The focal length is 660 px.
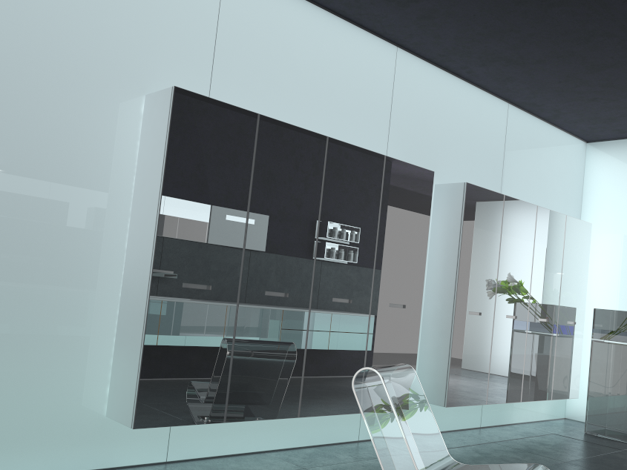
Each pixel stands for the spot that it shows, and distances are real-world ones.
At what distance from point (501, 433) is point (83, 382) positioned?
186 inches

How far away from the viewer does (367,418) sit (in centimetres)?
433

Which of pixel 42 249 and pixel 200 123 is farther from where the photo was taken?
pixel 200 123

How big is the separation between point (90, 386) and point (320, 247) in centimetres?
196

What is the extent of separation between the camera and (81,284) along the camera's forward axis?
14.2ft

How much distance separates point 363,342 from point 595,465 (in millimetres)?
2587

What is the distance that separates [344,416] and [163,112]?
316 cm

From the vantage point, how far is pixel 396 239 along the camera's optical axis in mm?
5785

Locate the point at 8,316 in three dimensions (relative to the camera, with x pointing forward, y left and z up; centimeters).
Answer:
(404, 185, -50)

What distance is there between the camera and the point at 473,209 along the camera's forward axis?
6.56 meters

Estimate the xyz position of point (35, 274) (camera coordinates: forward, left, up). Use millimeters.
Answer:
(4143, 1728, -248)

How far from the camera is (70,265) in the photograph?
4285 millimetres

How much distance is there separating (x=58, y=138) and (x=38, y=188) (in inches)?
13.5

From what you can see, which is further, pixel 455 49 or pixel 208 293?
pixel 455 49

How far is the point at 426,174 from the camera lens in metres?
6.05

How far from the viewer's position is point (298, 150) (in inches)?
198

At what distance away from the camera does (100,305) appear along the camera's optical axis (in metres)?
4.42

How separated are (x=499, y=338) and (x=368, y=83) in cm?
300

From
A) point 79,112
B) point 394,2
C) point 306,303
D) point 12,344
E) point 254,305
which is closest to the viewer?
point 12,344

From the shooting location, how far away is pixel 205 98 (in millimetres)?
4495

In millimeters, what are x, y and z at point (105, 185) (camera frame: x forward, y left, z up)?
(4446, 1383, 327)

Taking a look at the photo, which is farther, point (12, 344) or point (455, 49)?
point (455, 49)

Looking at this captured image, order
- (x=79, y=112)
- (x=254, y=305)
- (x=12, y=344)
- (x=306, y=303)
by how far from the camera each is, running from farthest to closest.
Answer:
1. (x=306, y=303)
2. (x=254, y=305)
3. (x=79, y=112)
4. (x=12, y=344)
